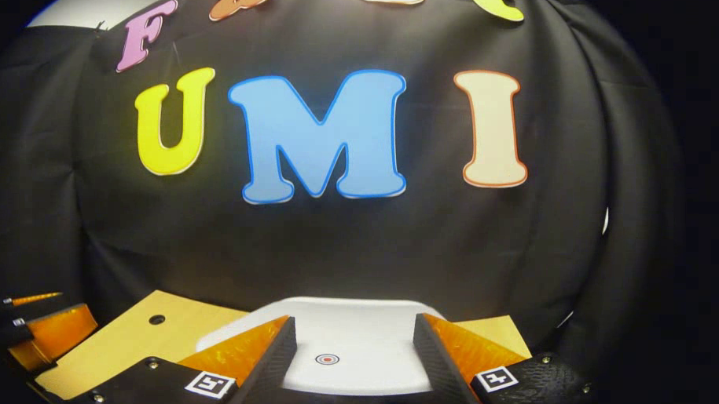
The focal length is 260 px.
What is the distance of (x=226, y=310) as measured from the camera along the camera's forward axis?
54.8cm

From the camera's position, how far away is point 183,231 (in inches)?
19.70

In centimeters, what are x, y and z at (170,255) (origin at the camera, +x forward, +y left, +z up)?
(51.8, 50.5, -15.4)

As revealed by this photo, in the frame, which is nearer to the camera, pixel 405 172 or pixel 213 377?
pixel 213 377

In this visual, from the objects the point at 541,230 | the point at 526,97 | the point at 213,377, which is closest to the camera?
the point at 213,377

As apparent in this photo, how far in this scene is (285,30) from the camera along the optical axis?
0.393m

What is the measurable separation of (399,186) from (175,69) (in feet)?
2.078

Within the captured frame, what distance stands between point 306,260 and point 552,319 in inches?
30.52

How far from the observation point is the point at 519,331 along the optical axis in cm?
55.7

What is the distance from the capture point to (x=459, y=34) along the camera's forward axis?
1.263 ft

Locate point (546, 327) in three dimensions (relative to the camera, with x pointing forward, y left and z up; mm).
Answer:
(540, -607, -443)

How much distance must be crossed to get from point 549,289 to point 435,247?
415mm

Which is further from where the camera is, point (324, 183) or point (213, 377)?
point (324, 183)

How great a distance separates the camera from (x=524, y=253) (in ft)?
1.634

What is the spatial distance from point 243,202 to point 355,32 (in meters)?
0.456

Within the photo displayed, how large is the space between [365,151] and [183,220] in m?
0.456

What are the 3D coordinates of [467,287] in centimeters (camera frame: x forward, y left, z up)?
(52.3, -25.8, -22.5)

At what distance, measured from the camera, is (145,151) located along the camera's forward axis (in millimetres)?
456

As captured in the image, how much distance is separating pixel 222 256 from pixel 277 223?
0.180 meters

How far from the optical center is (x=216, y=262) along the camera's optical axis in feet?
1.702

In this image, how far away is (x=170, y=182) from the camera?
472 millimetres

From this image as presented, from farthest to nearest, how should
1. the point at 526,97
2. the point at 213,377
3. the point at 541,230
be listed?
the point at 541,230 > the point at 526,97 > the point at 213,377
